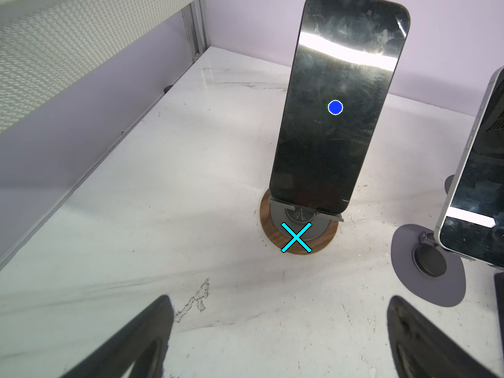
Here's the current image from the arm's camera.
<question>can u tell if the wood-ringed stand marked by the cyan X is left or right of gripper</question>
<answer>Right</answer>
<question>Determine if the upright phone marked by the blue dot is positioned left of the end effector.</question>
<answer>No</answer>
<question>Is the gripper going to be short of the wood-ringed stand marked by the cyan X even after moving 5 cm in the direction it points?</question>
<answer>Yes</answer>
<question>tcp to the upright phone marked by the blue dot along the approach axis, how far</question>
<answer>10.8 cm</answer>
